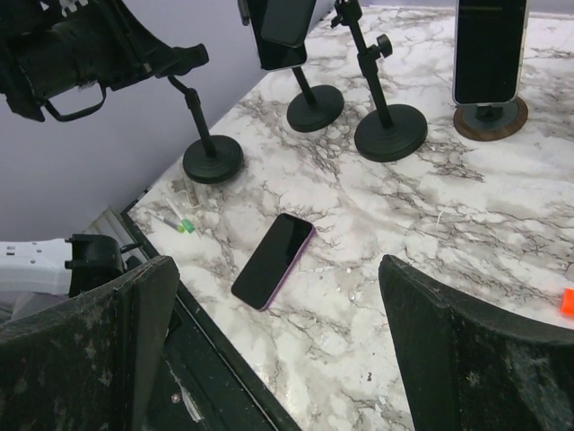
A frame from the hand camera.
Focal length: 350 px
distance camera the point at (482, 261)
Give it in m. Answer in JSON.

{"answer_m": 0.403}

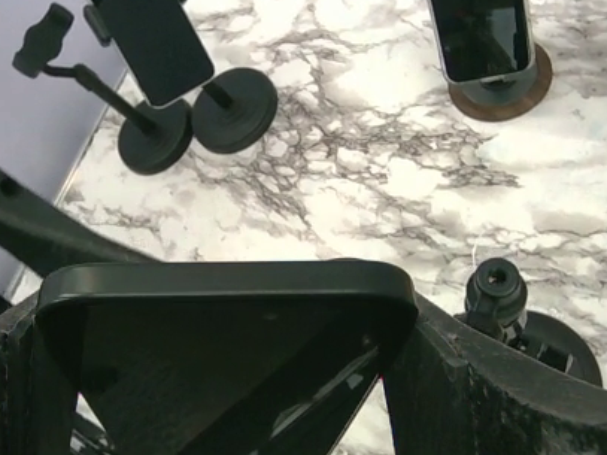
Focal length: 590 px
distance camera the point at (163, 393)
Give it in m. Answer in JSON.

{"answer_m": 0.128}

